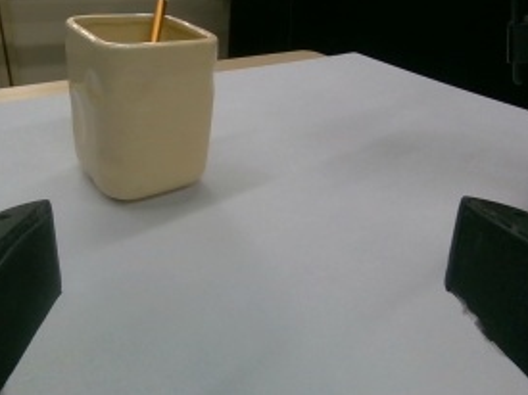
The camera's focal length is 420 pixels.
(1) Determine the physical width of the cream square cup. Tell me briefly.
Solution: The cream square cup is roughly 9.4 cm across.
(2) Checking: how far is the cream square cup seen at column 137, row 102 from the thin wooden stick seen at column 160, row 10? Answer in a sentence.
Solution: From the cream square cup to the thin wooden stick it is 9.6 cm.
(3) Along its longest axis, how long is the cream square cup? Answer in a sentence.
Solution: At its longest, the cream square cup measures roughly 13.5 cm.
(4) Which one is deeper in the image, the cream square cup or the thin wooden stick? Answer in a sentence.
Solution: Measured from the camera, the farther of the thin wooden stick and the cream square cup is the thin wooden stick.
